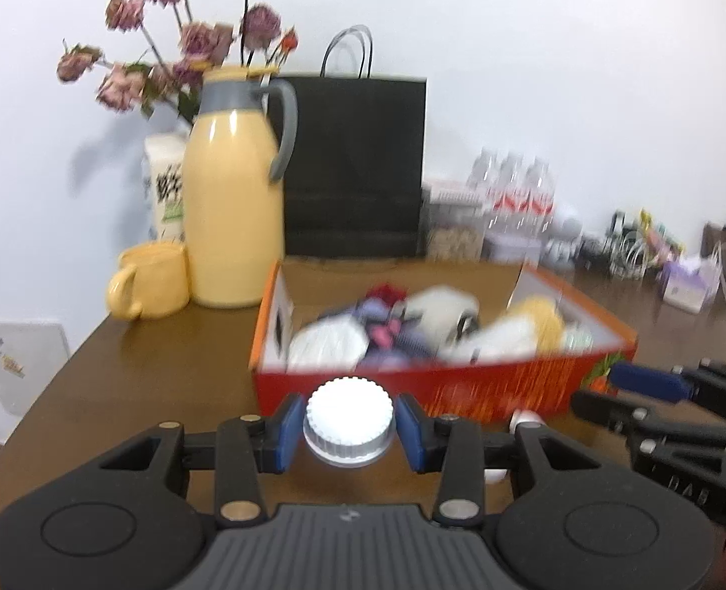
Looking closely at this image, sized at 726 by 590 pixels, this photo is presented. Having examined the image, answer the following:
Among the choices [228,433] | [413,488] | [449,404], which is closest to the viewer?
[228,433]

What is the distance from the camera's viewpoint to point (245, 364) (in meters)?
0.350

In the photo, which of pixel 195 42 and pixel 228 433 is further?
pixel 195 42

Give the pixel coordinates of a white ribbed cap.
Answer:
(348,426)

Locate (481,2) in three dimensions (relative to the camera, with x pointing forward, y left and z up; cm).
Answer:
(56.1, -24.5, 60.0)

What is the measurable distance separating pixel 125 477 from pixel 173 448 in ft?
0.068

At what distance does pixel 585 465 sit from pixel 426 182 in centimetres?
59.1

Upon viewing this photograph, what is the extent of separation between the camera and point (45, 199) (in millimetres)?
583

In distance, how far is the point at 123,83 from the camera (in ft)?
1.180

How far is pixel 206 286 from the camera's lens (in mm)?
458

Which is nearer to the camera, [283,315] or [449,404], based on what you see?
[449,404]

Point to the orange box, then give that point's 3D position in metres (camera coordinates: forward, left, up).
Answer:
[454,381], at (0.242, -0.062, -0.058)

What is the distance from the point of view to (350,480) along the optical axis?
227 mm

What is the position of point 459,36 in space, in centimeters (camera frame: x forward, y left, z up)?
(59.2, -19.4, 51.1)

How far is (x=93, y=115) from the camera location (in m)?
0.546

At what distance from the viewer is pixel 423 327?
0.370m

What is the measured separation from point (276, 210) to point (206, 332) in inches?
7.01

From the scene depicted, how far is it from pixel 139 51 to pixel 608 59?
1031 millimetres

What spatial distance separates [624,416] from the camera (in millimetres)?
155
